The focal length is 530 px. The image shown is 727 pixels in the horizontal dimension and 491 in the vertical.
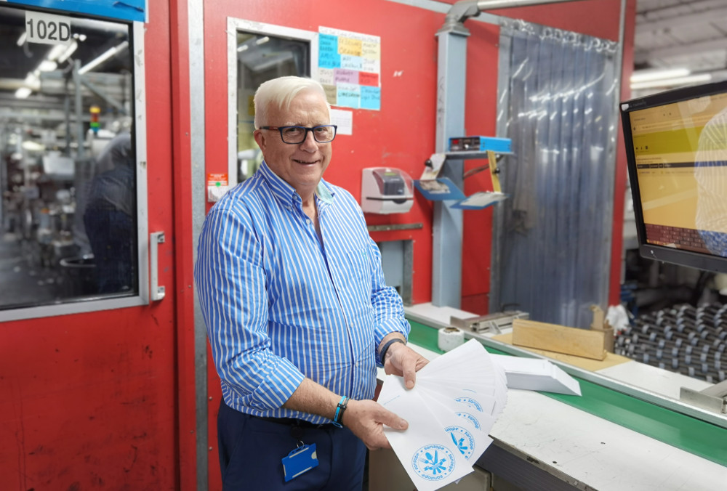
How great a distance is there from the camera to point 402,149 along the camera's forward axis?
2.77 meters

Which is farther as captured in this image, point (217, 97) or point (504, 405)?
point (217, 97)

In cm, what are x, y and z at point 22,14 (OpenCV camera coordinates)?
(-118, -81, 186)

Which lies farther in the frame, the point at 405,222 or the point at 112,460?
the point at 405,222

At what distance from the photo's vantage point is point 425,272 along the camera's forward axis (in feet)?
9.61

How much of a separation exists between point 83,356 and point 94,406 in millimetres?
208

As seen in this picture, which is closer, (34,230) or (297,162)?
(297,162)

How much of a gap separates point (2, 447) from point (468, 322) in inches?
72.6

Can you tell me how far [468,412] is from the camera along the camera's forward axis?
1234 millimetres

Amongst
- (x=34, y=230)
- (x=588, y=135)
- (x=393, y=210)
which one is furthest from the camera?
(x=34, y=230)

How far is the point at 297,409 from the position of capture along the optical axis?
1.21 meters

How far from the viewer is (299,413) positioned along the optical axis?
4.35 feet

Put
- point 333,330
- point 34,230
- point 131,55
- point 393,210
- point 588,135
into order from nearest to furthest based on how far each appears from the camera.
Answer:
1. point 333,330
2. point 131,55
3. point 393,210
4. point 588,135
5. point 34,230

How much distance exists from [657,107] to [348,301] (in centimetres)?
99

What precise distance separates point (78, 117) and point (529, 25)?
12.2ft

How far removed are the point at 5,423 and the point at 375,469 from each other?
135 centimetres

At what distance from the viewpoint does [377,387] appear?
202cm

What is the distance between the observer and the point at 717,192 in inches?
52.6

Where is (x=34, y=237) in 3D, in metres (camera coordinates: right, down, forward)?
(-3.75, -0.09, 6.09)

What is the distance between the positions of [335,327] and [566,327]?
44.0 inches

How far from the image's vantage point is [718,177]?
4.34ft

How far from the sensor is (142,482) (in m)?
2.21

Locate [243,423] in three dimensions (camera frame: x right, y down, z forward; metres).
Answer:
(-0.31, 0.46, 1.38)
